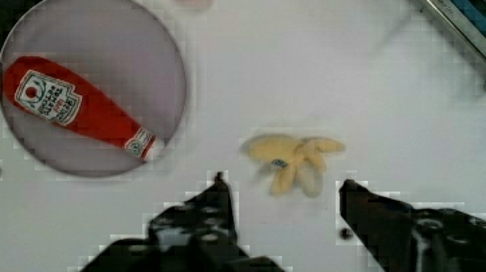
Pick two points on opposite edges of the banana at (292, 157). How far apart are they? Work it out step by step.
True span ≈ 7.5 cm
Edges: (289, 190), (294, 137)
Span in pixels = √((294 − 289)² + (190 − 137)²) = 53 px
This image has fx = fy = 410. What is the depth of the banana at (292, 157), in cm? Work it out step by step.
Distance from the camera = focal length × true span ÷ span in pixels = 410 × 7.5 ÷ 53 = 58.0 cm
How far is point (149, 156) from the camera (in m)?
0.55
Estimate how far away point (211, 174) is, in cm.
57.2
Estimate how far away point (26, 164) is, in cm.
56.5
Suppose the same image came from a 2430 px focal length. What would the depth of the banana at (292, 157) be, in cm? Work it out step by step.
Distance from the camera = focal length × true span ÷ span in pixels = 2430 × 7.5 ÷ 53 = 343.9 cm
